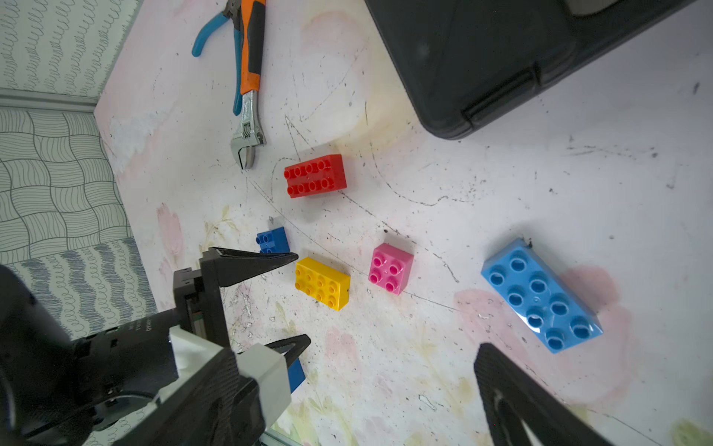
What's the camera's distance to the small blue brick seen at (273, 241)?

30.5 centimeters

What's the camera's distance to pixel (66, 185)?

60.9 centimeters

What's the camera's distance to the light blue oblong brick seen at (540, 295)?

16.0 centimeters

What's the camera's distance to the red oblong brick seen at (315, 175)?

24.7 centimeters

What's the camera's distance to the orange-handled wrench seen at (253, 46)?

26.6 centimeters

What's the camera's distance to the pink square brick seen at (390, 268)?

21.6 centimeters

